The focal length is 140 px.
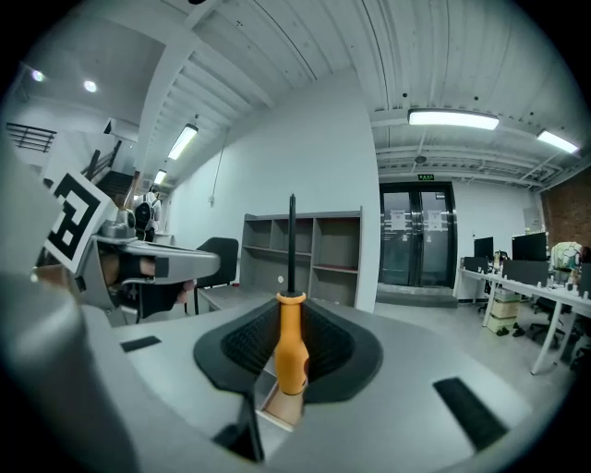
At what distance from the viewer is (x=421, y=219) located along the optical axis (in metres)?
2.518

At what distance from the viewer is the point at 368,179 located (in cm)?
75.1

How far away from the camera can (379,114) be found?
4.326ft

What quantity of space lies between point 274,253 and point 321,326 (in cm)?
100.0

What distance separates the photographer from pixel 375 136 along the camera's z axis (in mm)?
1791

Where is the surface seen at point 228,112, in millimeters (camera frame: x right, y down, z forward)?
(-970, -1773, 1536)

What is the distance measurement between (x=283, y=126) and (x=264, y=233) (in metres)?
1.070

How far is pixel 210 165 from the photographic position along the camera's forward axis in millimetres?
1978

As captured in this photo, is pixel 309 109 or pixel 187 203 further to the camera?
pixel 187 203

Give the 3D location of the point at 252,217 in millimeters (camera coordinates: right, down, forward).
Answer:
(-342, -128, 1093)

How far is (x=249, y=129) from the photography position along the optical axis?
149.5cm

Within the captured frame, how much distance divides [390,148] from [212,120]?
2.921 meters

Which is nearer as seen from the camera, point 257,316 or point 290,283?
point 257,316

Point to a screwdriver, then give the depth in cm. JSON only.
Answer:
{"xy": [290, 344], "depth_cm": 9.7}

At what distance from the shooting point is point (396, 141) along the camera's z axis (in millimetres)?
1769

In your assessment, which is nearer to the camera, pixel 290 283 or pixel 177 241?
pixel 290 283

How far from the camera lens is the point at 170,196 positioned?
3.603 m

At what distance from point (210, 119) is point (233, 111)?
0.445m
